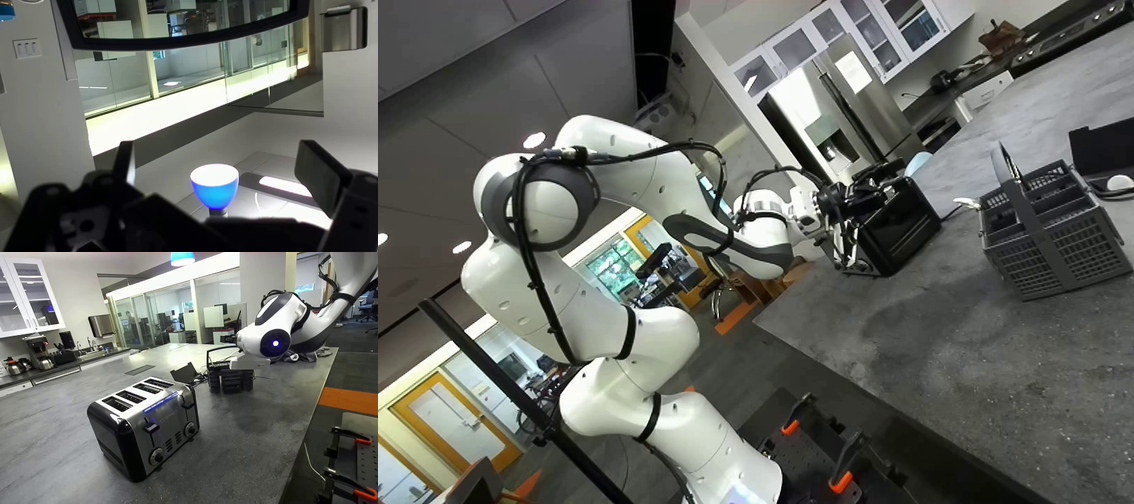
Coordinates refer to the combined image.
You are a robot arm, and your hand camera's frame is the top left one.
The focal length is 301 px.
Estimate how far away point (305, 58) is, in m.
4.339
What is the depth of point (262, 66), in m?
4.625
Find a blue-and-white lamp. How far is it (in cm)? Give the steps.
Pixel: (215, 188)
Edges: (192, 189), (237, 189)
Apparent span = 237 - 192 = 45 px
Physical span ~ 19.1 cm
Distance from the camera = focal length * physical span / apparent span = 301 * 19.1 / 45 = 127.8 cm
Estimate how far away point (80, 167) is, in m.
2.197
